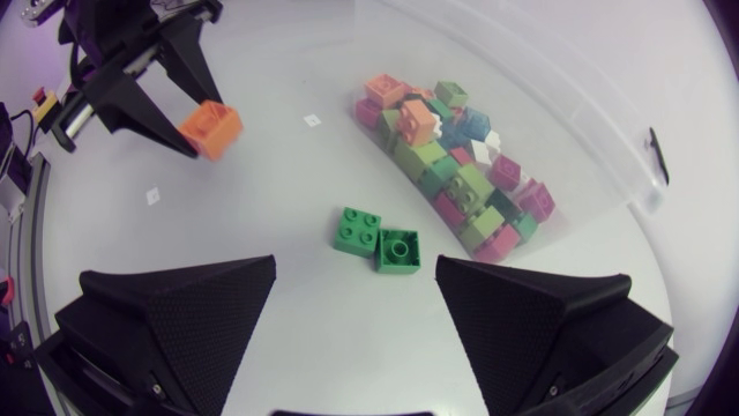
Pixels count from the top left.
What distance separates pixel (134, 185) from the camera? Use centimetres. 21 cm
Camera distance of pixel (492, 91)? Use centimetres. 13 cm
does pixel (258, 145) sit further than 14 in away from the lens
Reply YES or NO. NO
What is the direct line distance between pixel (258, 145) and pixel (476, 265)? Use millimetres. 246 mm
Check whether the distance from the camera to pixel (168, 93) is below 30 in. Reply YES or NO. YES
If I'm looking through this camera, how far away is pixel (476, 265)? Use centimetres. 8 cm
